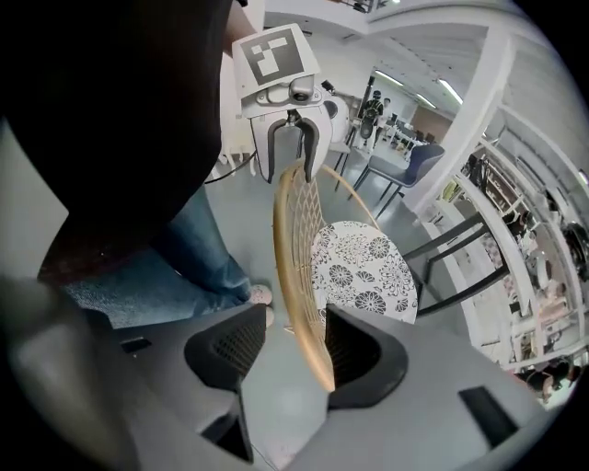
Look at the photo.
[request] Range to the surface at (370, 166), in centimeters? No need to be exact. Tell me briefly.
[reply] Measured from the camera, the surface at (370, 166) is 97 centimeters away.
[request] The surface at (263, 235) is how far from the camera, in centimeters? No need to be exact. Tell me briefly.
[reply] The surface at (263, 235) sits 105 centimeters from the camera.
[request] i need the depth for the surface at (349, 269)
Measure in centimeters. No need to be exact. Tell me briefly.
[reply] In this image, the depth of the surface at (349, 269) is roughly 43 centimeters.
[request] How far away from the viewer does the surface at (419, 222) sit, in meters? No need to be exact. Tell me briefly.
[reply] Along the camera's viewing axis, the surface at (419, 222) is 1.33 meters out.
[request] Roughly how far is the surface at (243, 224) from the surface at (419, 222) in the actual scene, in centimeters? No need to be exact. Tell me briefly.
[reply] The distance from the surface at (243, 224) to the surface at (419, 222) is 191 centimeters.
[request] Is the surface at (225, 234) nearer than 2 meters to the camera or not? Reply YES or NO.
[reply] YES
